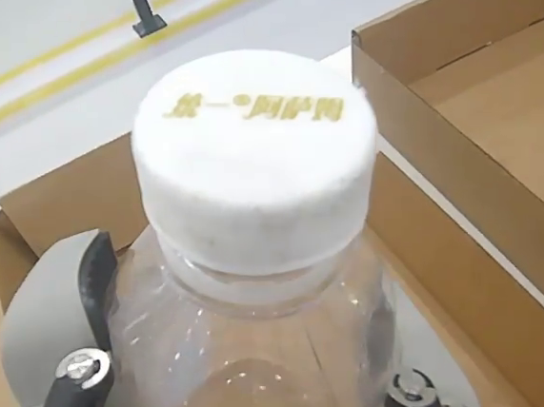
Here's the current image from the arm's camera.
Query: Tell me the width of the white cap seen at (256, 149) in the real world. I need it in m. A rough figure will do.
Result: 0.03
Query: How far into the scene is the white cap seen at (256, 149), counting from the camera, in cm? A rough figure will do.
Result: 7
